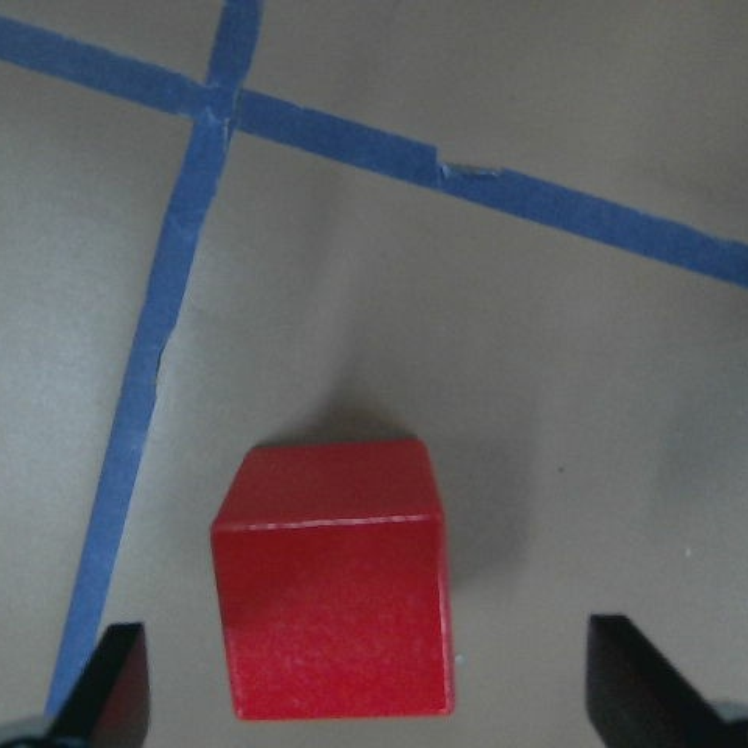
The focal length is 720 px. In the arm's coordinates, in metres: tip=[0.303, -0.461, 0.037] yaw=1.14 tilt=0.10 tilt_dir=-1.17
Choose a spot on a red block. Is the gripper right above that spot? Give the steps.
Red block: at (328, 530)
Spot straight below the gripper: (362, 636)
Gap right in the image ~ -0.007 m
Gap up in the image ~ 0.028 m
Image right, in the arm's axes = (cos(yaw), sin(yaw)) = (cos(1.14), sin(1.14)) = (0.418, 0.909)
Image up, in the arm's axes = (-sin(yaw), cos(yaw)) = (-0.909, 0.418)
Move = gap right * image right + gap up * image up = -0.007 * (0.418, 0.909) + 0.028 * (-0.909, 0.418) = (-0.028, 0.005) m
Target = tip + move = (0.303, -0.461) + (-0.028, 0.005) = (0.275, -0.456) m
Length of the move = sqrt((-0.028)**2 + 0.005**2) = 0.028 m
Lined up (within 0.02 m)? 0.028 >= 0.02, so no
